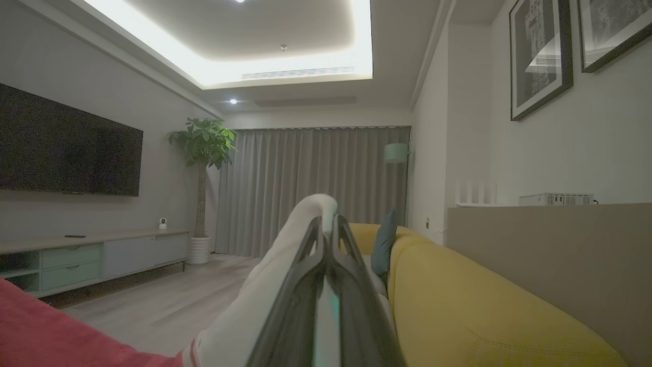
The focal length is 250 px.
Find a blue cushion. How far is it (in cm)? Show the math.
Position in the image: (382, 249)
Edge pixels: (377, 275), (389, 212)
Apparent size = √((389 − 377)² + (275 − 212)²) = 64 px
True size ≈ 47.5 cm
Distance from the camera = focal length × true size / apparent size = 250 × 47.5 / 64 = 185.5 cm
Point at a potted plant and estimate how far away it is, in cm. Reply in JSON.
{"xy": [202, 148], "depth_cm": 331.7}
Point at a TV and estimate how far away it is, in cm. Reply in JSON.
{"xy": [65, 153], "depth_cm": 201.9}
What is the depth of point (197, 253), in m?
3.351
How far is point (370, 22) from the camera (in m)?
2.093
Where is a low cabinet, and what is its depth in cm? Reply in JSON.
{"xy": [92, 255], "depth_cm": 198.7}
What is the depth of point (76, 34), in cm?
210.6
